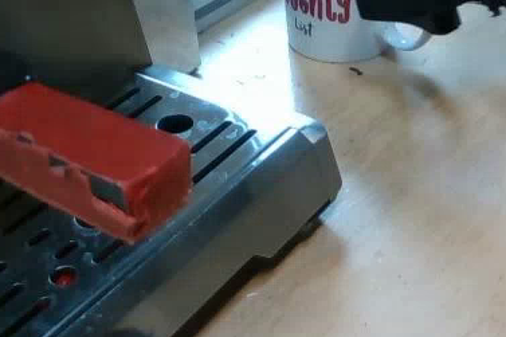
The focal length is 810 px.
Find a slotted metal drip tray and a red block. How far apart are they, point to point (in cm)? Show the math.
Slotted metal drip tray: pixel (16, 273), depth ≈ 33.6 cm
Red block: pixel (99, 165), depth ≈ 16.7 cm
Offset across the image ≈ 9.5 cm
Depth offset = 33.6 - 16.7 = 16.9 cm
Distance = √(offset across the image² + depth offset²) = √(9.5² + 16.9²) = 19.4 cm
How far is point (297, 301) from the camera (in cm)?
40.4
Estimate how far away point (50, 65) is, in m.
0.41
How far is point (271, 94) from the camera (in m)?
0.56
